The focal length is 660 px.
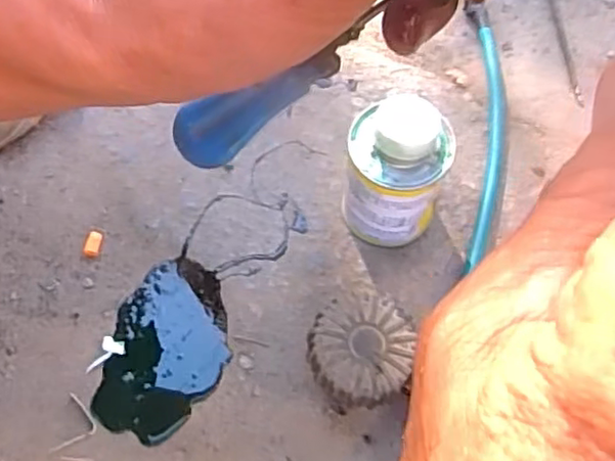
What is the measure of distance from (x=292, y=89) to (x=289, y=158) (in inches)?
11.79

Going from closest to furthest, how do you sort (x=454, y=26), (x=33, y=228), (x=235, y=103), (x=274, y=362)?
(x=235, y=103) < (x=274, y=362) < (x=33, y=228) < (x=454, y=26)

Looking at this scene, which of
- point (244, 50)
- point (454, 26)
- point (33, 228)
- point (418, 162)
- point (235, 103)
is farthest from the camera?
point (454, 26)

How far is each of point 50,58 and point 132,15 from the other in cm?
2.9

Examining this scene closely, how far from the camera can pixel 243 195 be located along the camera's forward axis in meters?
0.508

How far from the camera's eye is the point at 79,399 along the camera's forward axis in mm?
442

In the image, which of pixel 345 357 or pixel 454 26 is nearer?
pixel 345 357

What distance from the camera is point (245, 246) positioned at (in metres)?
0.489

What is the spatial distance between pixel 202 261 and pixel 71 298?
10.0cm

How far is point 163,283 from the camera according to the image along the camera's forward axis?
481 millimetres

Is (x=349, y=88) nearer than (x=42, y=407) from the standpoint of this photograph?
No

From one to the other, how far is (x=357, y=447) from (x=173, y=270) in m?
0.182

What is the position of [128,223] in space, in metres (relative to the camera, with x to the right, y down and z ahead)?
(-0.139, -0.006, 0.506)

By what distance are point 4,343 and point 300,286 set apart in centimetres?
21.6

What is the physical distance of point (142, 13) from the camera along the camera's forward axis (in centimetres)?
15.9

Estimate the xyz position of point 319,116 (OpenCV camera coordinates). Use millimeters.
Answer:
(10, -92, 535)

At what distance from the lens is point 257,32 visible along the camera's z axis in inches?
6.02

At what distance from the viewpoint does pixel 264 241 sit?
1.608 ft

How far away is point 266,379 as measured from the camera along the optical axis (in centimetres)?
44.9

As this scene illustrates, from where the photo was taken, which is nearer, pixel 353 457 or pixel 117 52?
pixel 117 52

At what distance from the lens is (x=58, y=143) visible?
54.7cm

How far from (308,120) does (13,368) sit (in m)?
0.290

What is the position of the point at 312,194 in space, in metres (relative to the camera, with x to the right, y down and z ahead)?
(0.004, -0.027, 0.505)
